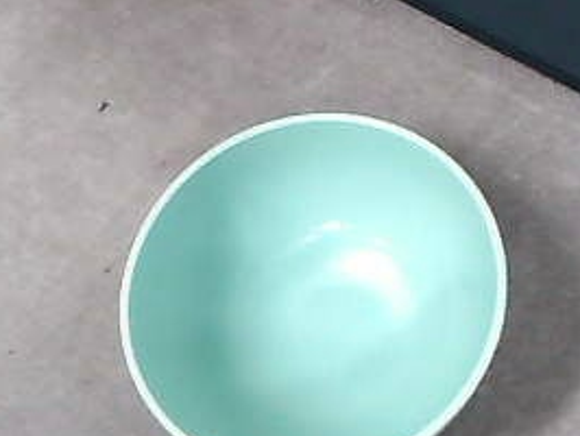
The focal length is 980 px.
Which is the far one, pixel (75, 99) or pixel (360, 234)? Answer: pixel (75, 99)
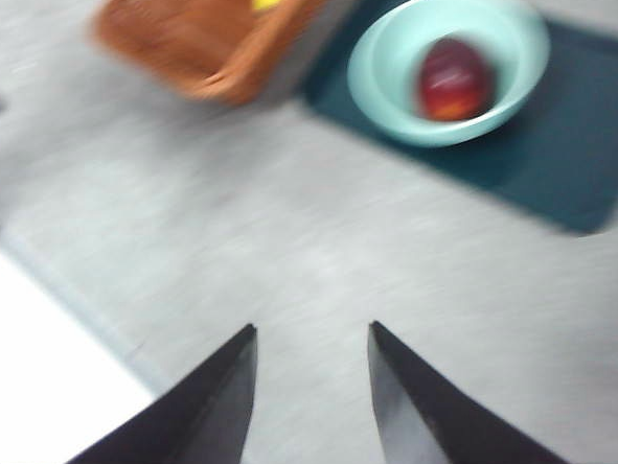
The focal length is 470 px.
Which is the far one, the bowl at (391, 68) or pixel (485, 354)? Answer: bowl at (391, 68)
